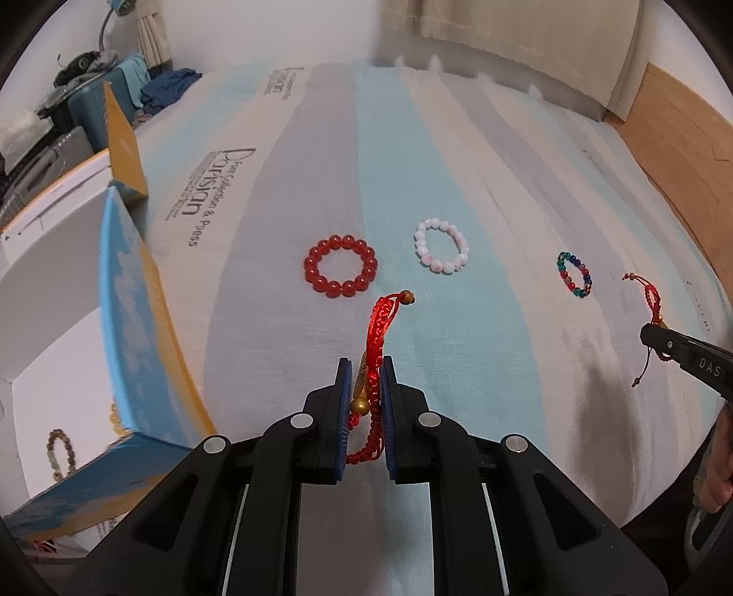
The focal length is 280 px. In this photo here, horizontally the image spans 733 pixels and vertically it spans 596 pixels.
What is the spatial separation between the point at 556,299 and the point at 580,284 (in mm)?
66

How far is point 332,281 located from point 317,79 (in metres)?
0.785

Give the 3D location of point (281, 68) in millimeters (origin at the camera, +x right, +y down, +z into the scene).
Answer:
(-289, -809, 698)

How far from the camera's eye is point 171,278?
251mm

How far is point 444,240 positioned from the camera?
30.7cm

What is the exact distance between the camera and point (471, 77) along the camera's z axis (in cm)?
82.7

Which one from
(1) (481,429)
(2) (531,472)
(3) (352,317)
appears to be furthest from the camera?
(3) (352,317)

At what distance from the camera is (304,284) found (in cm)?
26.0

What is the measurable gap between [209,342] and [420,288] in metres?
0.201

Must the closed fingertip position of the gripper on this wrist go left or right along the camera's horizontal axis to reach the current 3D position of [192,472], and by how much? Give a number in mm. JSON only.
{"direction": "left", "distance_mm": 43}

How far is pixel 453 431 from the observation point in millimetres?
70

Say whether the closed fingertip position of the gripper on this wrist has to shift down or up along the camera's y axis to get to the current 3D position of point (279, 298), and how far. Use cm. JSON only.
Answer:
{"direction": "up", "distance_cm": 3.7}

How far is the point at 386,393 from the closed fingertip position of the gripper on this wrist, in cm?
3.5

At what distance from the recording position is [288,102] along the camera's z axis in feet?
1.902

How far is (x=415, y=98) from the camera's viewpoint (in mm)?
622

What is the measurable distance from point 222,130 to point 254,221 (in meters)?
0.375

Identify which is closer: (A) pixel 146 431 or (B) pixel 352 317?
(A) pixel 146 431

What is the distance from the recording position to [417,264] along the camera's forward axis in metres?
0.284

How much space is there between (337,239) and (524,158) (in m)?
0.505

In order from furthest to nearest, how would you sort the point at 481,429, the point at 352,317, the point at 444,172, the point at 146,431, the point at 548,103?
the point at 548,103
the point at 444,172
the point at 352,317
the point at 481,429
the point at 146,431

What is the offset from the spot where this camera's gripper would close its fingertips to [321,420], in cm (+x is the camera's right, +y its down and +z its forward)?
(-1.3, 0.2, -4.9)

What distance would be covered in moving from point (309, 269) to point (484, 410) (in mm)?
201

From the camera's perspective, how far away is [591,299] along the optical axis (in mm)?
278

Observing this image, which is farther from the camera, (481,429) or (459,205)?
(459,205)

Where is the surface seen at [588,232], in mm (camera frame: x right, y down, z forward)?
(390, -119, 364)

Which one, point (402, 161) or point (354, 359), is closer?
point (354, 359)

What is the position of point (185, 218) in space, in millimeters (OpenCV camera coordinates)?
(-236, -109, 307)
